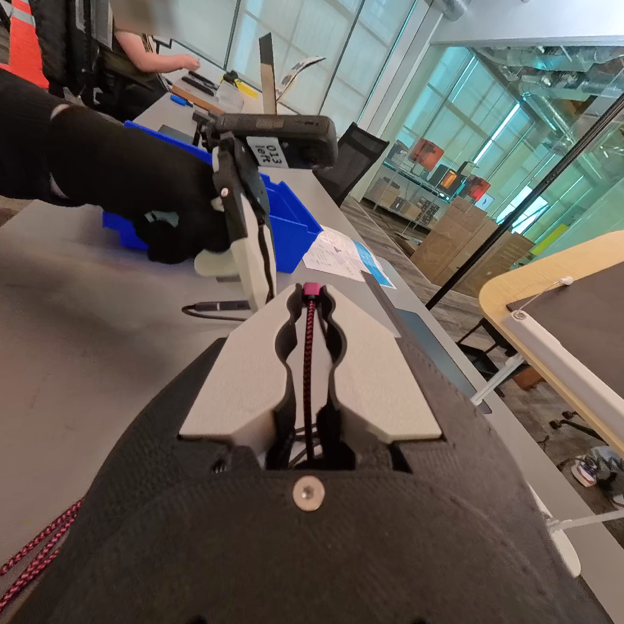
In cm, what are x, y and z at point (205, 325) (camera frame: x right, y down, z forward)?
(-12.7, 1.6, 31.2)

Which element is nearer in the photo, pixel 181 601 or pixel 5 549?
pixel 181 601

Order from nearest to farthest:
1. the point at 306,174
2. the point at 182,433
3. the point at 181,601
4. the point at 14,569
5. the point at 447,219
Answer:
the point at 181,601
the point at 182,433
the point at 14,569
the point at 306,174
the point at 447,219

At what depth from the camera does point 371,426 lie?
0.065 m

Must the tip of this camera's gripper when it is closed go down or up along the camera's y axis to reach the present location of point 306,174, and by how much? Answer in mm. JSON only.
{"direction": "up", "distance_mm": 707}

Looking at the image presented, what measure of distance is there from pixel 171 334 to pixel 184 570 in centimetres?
27.5

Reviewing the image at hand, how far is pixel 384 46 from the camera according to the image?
4.111 m

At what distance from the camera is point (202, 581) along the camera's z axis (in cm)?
3.9

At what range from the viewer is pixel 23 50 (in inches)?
87.17

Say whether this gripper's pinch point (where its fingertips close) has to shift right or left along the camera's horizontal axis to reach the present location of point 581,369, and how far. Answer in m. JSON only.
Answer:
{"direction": "right", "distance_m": 0.239}

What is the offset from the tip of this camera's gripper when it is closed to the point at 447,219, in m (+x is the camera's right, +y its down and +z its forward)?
(1.701, -1.149, 3.131)

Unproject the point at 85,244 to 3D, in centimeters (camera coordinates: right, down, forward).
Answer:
(-27.7, -8.2, 31.9)

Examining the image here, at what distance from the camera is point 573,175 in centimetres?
405.2

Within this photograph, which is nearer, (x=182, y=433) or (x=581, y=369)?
(x=182, y=433)

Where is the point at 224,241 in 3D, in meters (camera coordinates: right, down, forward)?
(-0.071, -0.057, 0.213)

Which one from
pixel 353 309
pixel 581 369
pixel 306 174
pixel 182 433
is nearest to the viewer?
pixel 182 433

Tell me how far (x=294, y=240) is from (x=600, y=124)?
1.805 m

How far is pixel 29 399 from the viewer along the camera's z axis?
0.619ft

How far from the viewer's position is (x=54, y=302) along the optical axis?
0.817 feet

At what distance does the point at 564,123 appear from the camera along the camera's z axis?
13.397 ft

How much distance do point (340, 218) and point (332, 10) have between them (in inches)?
188.07

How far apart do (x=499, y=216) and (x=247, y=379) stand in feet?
20.606

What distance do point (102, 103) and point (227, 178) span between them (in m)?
2.240

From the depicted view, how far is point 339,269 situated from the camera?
0.615 metres

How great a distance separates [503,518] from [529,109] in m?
6.842

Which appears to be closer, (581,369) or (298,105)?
(581,369)

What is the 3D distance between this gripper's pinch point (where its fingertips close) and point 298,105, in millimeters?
5419
